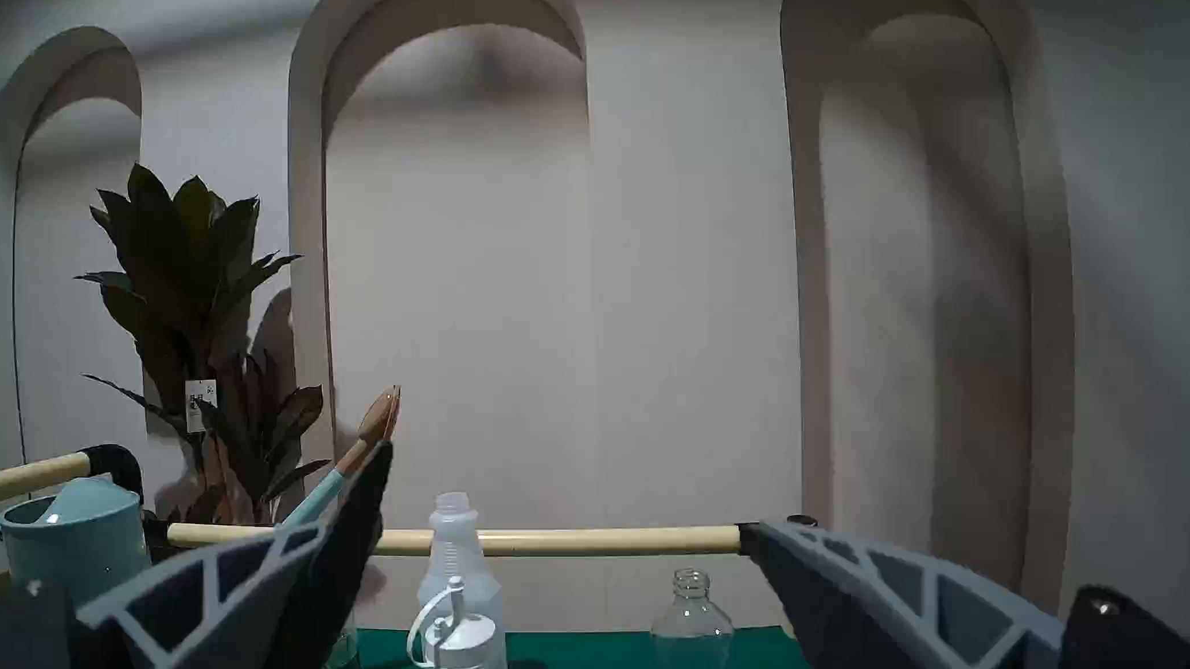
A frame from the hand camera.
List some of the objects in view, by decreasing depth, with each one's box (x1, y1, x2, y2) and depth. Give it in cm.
green potted plant: [77, 165, 328, 524], 120.2 cm
wooden pole: [167, 523, 739, 557], 54.3 cm

